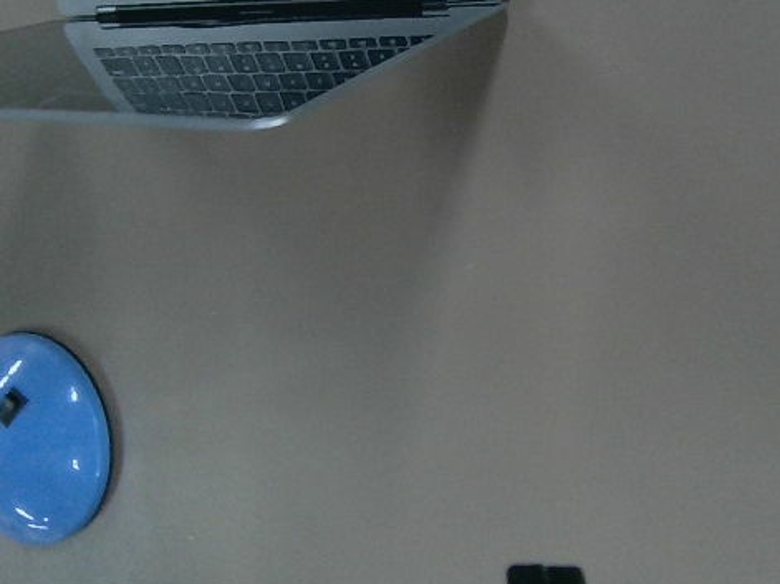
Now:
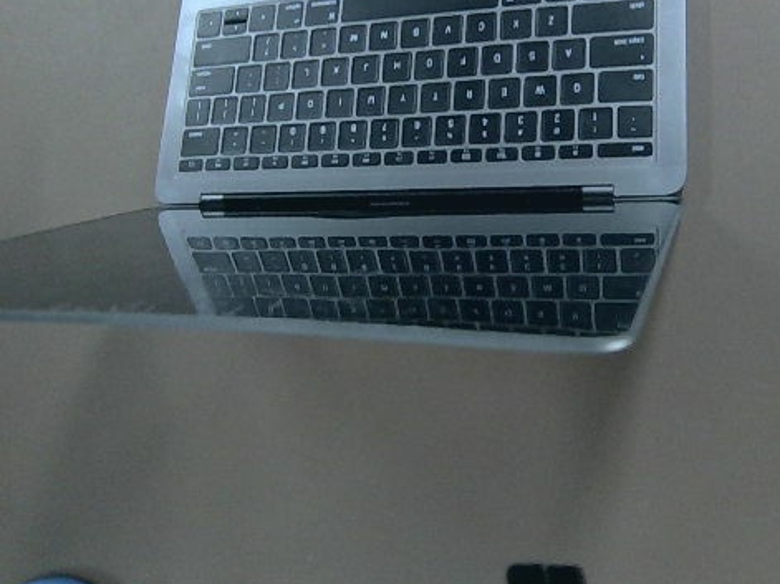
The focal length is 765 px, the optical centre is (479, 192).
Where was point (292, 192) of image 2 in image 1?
[173, 3]
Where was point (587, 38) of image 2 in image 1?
out of view
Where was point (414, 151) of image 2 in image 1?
out of view
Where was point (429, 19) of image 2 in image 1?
out of view
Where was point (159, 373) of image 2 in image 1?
[82, 168]
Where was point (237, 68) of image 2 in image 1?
out of view
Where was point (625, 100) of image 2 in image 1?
out of view
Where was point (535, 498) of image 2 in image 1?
[384, 265]
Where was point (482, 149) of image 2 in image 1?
out of view
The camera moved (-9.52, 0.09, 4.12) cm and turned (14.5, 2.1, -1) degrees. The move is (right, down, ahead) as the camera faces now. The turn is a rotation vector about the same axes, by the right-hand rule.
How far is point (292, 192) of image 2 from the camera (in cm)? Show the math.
Same point in image 1: (173, 3)
Lens distortion: small
Corrected for the turn = (173, 3) rotated by (-14.5, -2.1, 1) degrees = (151, 194)
Parallax in x = 151 - 292 = -141 px
Pixels from centre = 151 - 479 = -328 px
Depth = (focal length × move right - pixels from centre × move ahead) / parallax = (765 × (-9.52) - (-328) × 4.12) / (-141) = (-7282.8 - (-1351.36)) / (-141) = -5931.44 / (-141) = 42.1 cm
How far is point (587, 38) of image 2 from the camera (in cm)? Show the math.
Same point in image 1: out of view, so can't triangulate
Depth by eye ≈ 38.8 cm
